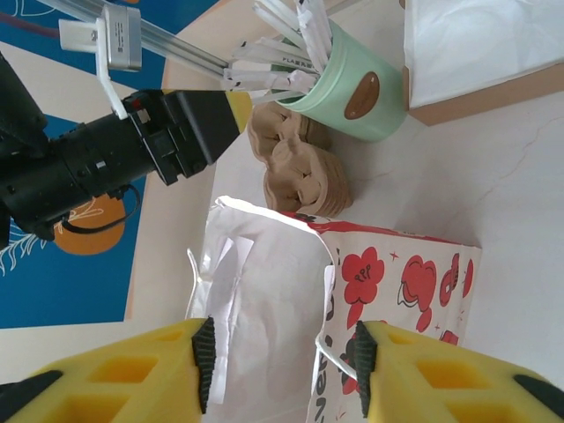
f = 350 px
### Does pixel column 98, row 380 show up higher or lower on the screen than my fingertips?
lower

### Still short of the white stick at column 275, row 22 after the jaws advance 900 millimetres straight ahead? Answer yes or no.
no

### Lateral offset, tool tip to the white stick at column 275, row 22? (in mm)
left: 11 millimetres

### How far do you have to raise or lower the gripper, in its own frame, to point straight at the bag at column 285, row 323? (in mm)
down: 188 millimetres

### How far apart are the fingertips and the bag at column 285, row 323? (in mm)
271 millimetres

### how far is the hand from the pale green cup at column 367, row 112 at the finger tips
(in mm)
371 millimetres

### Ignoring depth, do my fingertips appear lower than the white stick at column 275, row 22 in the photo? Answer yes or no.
yes

